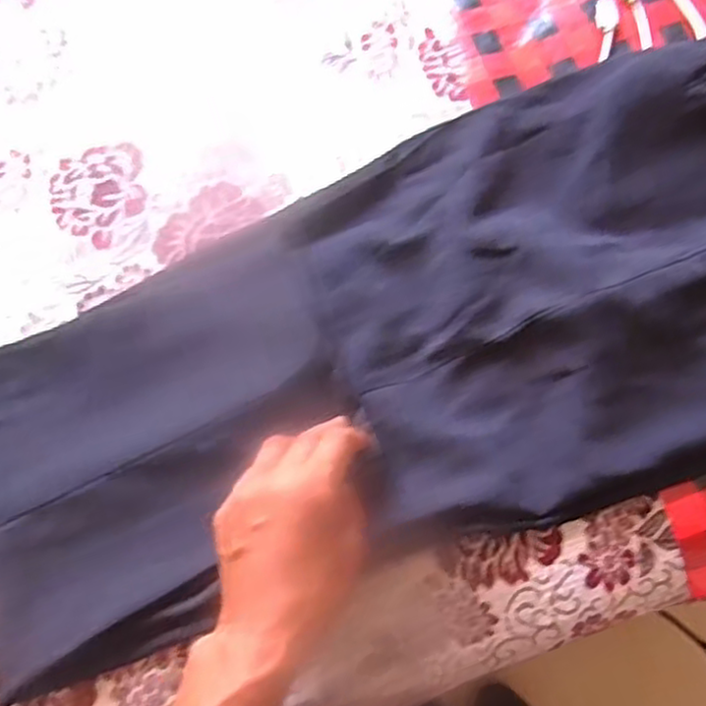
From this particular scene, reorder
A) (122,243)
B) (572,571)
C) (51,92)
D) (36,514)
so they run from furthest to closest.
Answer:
(51,92) > (122,243) > (36,514) > (572,571)

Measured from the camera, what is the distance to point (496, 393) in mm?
485

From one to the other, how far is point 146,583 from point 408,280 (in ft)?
0.898

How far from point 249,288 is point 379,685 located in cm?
29.2

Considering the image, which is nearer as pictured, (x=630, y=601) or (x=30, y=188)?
(x=630, y=601)

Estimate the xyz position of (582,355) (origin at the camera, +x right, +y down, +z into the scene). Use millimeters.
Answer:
(152, 2, 457)

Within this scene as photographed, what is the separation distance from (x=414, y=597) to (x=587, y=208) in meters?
0.307

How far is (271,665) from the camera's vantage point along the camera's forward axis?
1.166 feet

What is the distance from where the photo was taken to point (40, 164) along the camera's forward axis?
647 mm

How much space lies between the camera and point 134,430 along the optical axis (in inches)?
20.28

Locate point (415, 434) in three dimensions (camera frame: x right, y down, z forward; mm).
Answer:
(45, 59, 497)

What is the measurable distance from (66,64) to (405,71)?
0.297 m

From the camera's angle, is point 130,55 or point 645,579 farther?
point 130,55

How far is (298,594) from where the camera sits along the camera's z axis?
14.78 inches

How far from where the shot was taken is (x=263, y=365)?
526 mm

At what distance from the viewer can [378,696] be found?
1.374ft

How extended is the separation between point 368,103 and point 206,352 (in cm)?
24.9

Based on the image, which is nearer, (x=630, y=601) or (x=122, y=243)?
(x=630, y=601)

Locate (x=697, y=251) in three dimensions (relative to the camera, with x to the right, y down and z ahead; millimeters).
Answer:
(237, -70, 472)

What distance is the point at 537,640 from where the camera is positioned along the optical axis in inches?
17.14

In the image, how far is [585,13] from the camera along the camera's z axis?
621 mm

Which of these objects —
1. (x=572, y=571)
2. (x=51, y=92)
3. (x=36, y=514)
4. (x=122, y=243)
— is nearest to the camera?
(x=572, y=571)

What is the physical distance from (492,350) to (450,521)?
124 mm
